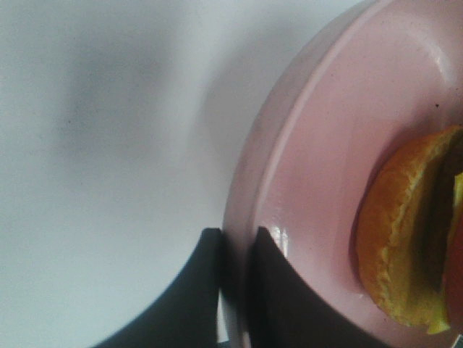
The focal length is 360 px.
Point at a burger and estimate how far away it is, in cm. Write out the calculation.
Position in the image: (406, 231)
Endpoints: (408, 142), (408, 325)
Apparent size = 325 - 142 = 183 px
True size ≈ 8.2 cm
Distance = focal length · true size / apparent size = 360 · 8.2 / 183 = 16.1 cm
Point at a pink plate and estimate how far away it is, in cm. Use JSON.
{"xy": [325, 146], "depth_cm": 15.1}
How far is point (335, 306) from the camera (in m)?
0.167
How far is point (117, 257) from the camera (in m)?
0.185
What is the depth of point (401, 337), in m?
0.183
